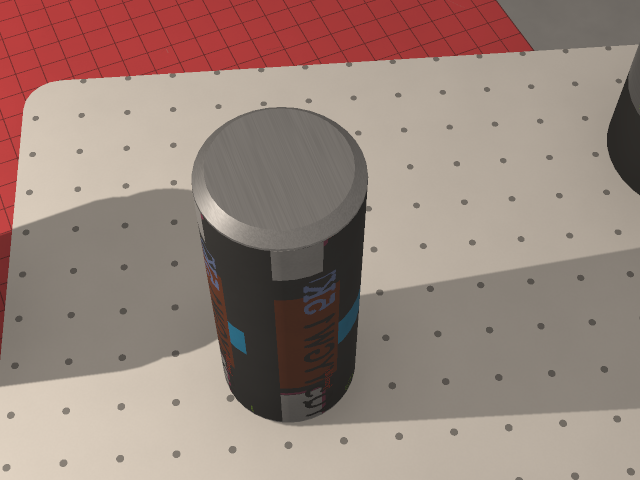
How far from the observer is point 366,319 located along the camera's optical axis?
430 millimetres

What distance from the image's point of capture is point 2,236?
1.488 feet

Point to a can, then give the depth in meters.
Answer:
(283, 256), 0.298 meters

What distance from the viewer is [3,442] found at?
1.313 feet

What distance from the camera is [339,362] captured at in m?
0.38

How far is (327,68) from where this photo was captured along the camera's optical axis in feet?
1.66

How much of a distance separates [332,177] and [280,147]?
0.02 m

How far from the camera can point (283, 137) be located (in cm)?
31.2

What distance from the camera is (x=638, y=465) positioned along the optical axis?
0.40 meters

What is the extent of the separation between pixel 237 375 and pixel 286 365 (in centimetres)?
3.1

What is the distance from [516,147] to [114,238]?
189 mm

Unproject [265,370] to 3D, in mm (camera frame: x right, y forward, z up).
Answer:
(-19, 364, -46)

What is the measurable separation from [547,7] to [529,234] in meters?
1.00

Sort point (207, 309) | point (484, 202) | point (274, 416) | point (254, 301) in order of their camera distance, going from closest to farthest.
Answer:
point (254, 301) < point (274, 416) < point (207, 309) < point (484, 202)

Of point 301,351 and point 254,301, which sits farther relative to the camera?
point 301,351

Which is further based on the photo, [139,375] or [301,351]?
[139,375]

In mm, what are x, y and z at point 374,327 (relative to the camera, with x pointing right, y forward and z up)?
(23, 428, -36)

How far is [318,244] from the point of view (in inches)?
11.71
